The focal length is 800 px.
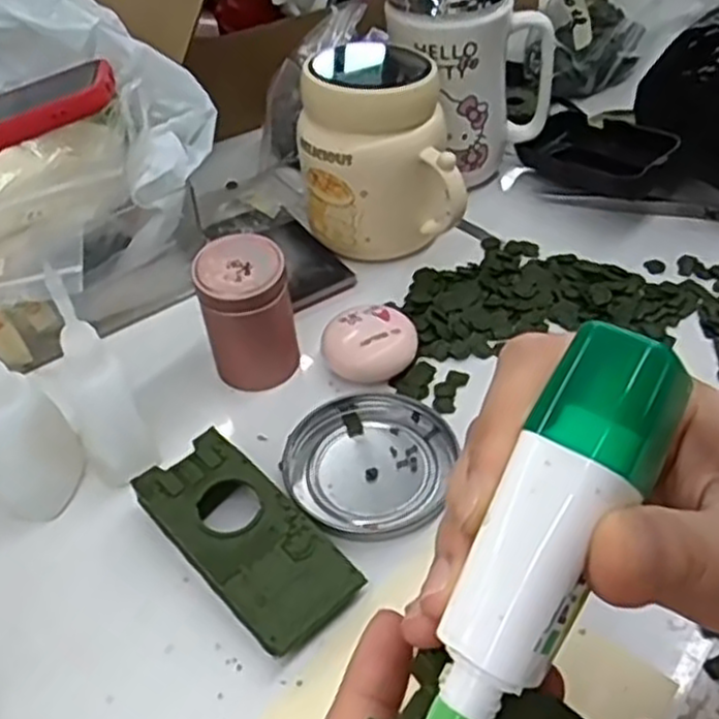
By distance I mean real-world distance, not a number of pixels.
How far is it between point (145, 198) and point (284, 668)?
250 millimetres

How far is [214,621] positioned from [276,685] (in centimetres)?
3.8

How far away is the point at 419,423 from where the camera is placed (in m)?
0.39

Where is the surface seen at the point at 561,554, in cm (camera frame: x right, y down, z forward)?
(4.0, 3.8, 15.7)

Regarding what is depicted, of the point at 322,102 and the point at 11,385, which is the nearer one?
the point at 11,385

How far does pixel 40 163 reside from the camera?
0.39m

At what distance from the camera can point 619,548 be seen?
15.7cm

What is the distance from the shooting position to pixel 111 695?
306 mm

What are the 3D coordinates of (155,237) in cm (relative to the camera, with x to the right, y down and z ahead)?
(-11.1, -6.7, 43.6)

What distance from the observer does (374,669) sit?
19.6 cm

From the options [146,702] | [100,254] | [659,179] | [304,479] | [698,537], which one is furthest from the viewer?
[659,179]

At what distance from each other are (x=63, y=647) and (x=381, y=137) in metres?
0.28

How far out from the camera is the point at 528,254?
48.5 centimetres

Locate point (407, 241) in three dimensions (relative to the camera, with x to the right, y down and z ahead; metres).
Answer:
(0.029, -0.070, 0.472)

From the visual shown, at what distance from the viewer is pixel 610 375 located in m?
0.17

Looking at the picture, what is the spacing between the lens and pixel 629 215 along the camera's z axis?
502 millimetres

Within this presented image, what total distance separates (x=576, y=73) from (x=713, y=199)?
169 millimetres

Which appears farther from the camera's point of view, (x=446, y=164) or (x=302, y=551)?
(x=446, y=164)

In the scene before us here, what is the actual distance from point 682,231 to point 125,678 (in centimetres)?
39.7

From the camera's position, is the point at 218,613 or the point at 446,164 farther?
the point at 446,164

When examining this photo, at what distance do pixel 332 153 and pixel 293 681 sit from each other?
267 mm

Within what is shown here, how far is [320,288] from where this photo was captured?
46.2 centimetres

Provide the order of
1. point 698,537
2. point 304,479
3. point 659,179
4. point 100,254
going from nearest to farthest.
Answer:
1. point 698,537
2. point 304,479
3. point 100,254
4. point 659,179
